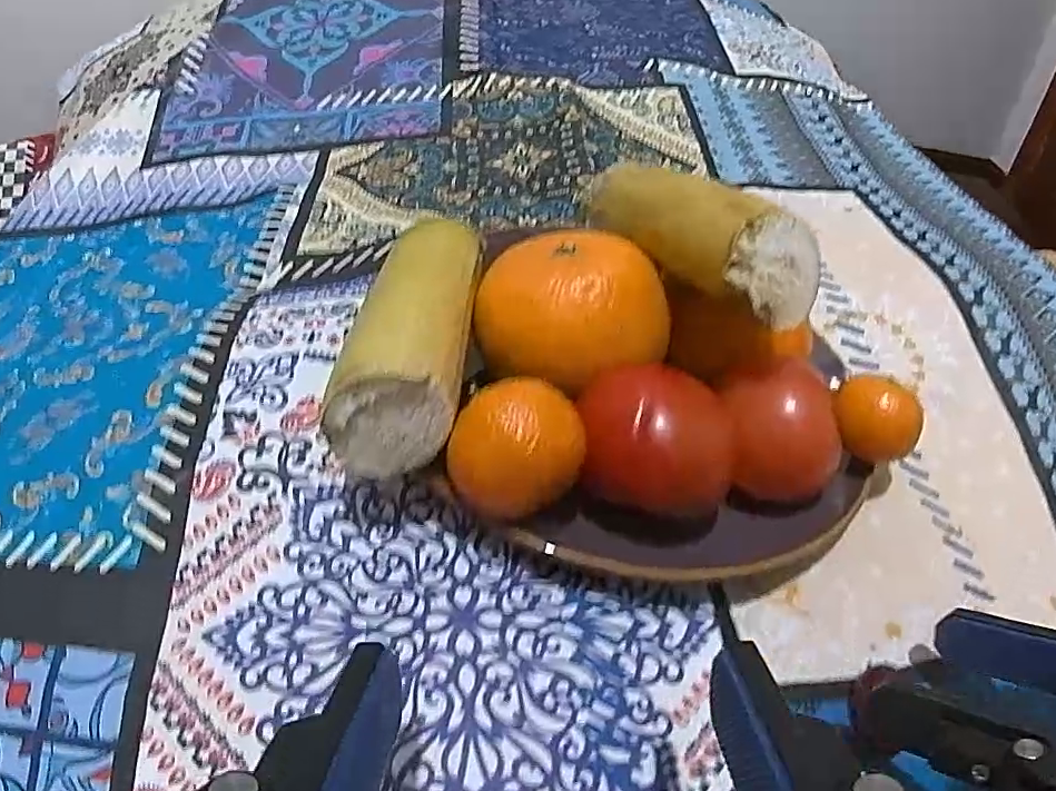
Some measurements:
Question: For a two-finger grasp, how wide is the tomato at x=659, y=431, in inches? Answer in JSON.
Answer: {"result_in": 1.6}

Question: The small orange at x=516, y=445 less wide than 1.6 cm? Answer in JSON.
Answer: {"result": false}

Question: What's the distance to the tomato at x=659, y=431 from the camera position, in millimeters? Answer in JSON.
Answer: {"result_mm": 182}

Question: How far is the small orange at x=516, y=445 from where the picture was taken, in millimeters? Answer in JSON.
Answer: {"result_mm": 174}

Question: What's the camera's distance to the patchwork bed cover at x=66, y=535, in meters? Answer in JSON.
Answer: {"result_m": 0.182}

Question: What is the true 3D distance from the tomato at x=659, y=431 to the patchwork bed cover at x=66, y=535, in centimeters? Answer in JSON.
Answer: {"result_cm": 19.1}

